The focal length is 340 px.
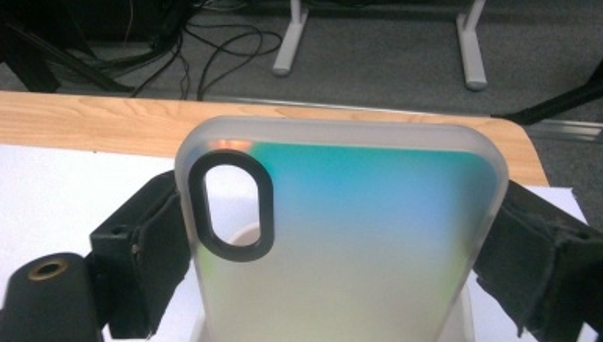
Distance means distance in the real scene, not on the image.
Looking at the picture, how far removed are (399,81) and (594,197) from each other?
28.51 inches

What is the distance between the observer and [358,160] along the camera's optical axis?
2.73 inches

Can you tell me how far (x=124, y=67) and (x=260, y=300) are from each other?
5.353ft

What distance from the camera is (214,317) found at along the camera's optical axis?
0.307 feet

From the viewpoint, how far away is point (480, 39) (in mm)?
1496

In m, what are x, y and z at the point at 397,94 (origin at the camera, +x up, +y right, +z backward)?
(0.294, 0.368, -1.313)

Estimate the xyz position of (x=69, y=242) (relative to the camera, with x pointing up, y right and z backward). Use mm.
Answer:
(-54, -176, -251)

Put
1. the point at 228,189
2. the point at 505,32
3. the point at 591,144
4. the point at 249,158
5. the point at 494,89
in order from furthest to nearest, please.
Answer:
the point at 505,32 → the point at 494,89 → the point at 591,144 → the point at 228,189 → the point at 249,158

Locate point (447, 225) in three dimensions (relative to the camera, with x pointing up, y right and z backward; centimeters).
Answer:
(-1.2, 3.2, -7.6)

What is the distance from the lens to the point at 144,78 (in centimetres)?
142.6

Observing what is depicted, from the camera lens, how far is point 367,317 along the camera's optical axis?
92mm

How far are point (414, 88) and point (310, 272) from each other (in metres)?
1.36

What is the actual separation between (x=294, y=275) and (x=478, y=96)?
1.41 meters

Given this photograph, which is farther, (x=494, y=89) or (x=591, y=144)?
(x=494, y=89)

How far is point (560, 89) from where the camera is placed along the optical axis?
50.98 inches

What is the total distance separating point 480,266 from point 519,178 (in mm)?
255

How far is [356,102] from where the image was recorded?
1295mm

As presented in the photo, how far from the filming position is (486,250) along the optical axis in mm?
84

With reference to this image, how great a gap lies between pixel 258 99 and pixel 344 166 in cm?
129.6

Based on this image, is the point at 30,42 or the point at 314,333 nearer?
the point at 314,333

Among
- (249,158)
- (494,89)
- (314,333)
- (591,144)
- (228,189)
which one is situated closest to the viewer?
(249,158)

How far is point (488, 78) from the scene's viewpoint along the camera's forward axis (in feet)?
4.41
